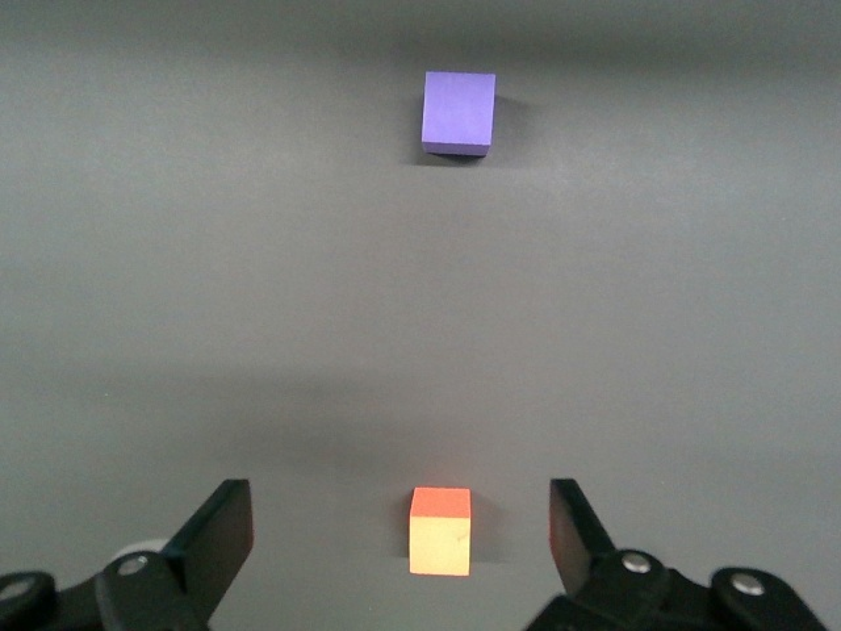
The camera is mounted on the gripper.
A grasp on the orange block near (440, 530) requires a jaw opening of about 6 centimeters.
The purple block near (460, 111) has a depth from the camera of 45 centimeters.
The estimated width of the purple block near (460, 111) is 6 centimeters.
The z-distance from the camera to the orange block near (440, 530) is 50 centimeters.
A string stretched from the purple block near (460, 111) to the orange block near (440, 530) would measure 40 centimeters.
